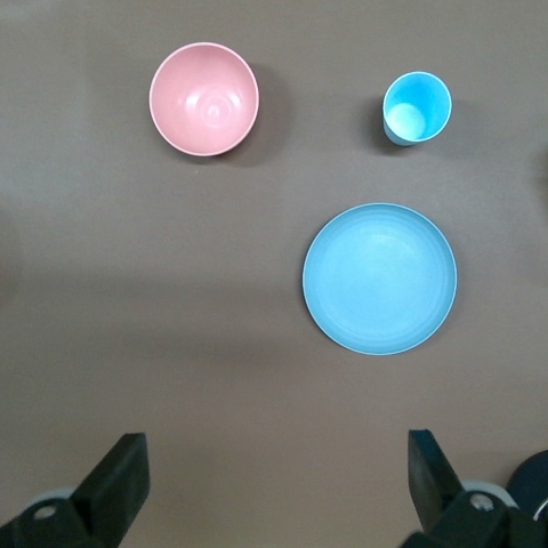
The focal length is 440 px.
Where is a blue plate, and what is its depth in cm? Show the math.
Location: (380, 279)
Edge pixels: (301, 279), (457, 279)
Apparent size = 457 - 301 = 156 px
Physical size ≈ 20.4 cm
Depth = focal length * physical size / apparent size = 440 * 20.4 / 156 = 57.5 cm
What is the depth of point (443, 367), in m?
0.60
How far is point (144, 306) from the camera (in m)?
0.62
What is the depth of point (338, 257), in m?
0.59
